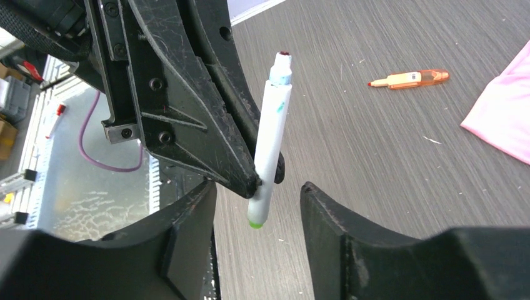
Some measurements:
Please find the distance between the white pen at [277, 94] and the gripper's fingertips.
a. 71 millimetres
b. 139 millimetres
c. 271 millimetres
a. 71 millimetres

